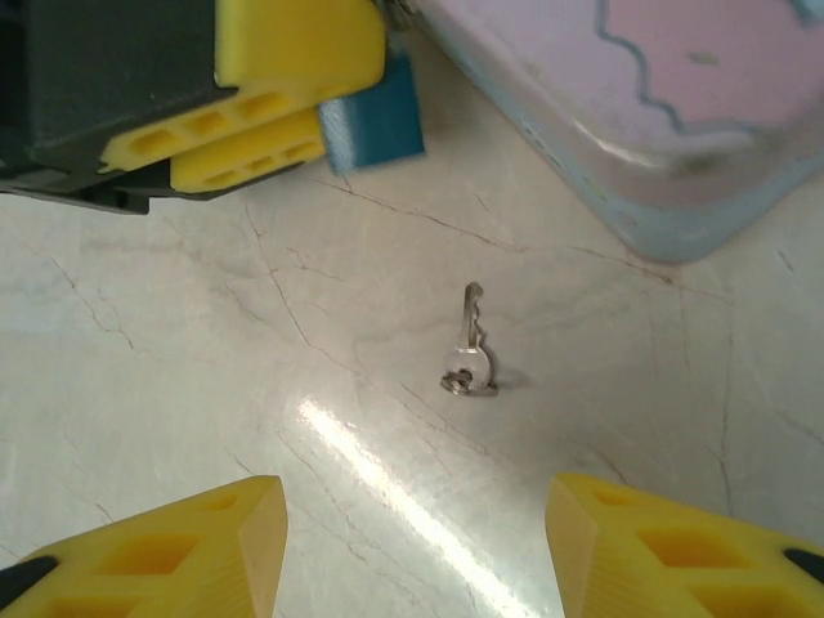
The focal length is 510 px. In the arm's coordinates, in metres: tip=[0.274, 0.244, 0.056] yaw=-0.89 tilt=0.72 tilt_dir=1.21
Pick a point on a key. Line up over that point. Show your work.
Key: pixel (470, 372)
Going straight down, the gripper lands at: (485, 464)
Offset right in the picture ~ -0.003 m
Offset up in the picture ~ 0.025 m
Picture right, in the arm's axes = (cos(yaw), sin(yaw)) = (cos(-0.89), sin(-0.89)) = (0.629, -0.777)
Picture up, in the arm's axes = (-sin(yaw), cos(yaw)) = (0.777, 0.629)
Move = offset right * picture right + offset up * picture up = -0.003 * (0.629, -0.777) + 0.025 * (0.777, 0.629) = (0.018, 0.018) m
Goal = tip + move = (0.274, 0.244) + (0.018, 0.018) = (0.292, 0.262) m
Length of the move = sqrt(0.018**2 + 0.018**2) = 0.025 m
Already lined up (within 0.02 m)? 0.025 >= 0.02, so no
